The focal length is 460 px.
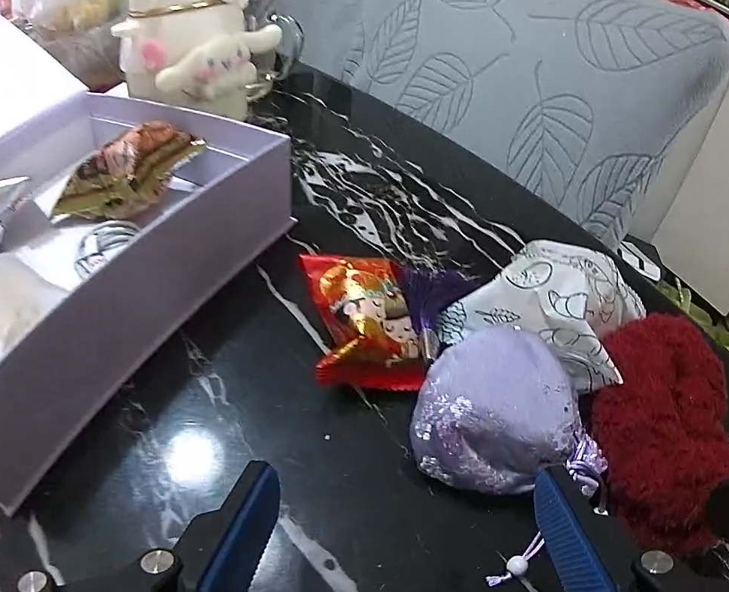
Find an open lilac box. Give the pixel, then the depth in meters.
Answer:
(104, 321), 0.167 meters

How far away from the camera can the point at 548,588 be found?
135 millimetres

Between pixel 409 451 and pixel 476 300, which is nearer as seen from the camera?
pixel 409 451

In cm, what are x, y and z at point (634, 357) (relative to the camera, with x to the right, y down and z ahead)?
(10.9, 2.3, 16.2)

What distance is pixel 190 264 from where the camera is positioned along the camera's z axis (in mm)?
204

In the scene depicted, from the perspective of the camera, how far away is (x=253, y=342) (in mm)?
209

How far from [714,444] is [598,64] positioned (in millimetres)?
358

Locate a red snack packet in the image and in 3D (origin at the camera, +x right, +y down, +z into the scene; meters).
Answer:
(363, 321), at (0.000, 0.010, 0.181)

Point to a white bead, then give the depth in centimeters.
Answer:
(517, 566), 14.1 centimeters

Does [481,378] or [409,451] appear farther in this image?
[409,451]

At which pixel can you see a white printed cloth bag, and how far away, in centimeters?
(569, 299), 17.2 centimeters

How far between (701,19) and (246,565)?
0.462 m

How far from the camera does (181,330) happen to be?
0.211 meters

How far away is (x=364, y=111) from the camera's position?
0.406 metres

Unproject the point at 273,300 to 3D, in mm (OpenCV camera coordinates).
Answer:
(-46, 2, 228)

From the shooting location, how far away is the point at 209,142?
0.265 meters

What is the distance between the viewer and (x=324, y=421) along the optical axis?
0.182m

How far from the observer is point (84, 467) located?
156 mm

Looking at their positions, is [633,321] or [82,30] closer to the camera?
[633,321]

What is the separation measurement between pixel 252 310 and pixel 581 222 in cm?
30.8

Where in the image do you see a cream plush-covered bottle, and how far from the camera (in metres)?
(187, 37), 0.256 metres

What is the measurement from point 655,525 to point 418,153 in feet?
1.006

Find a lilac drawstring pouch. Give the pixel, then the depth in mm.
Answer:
(490, 415), 147 mm
